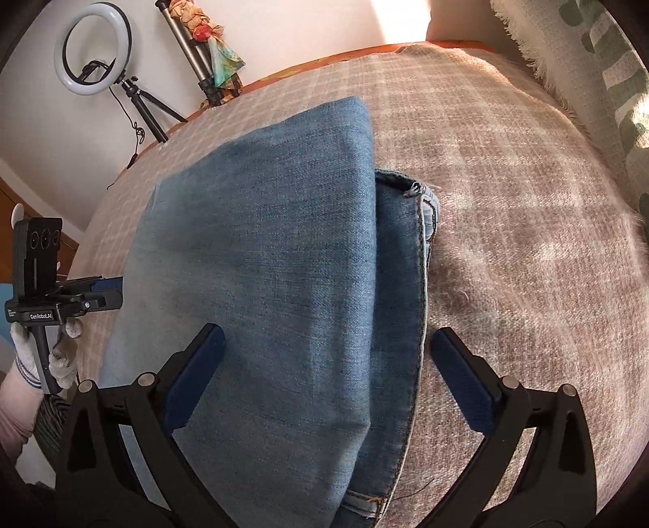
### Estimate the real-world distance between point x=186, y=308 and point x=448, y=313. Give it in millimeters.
137 millimeters

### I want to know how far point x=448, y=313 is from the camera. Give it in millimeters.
110 millimeters

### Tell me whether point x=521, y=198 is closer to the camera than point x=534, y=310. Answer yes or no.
no

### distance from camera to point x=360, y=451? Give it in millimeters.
76 millimeters

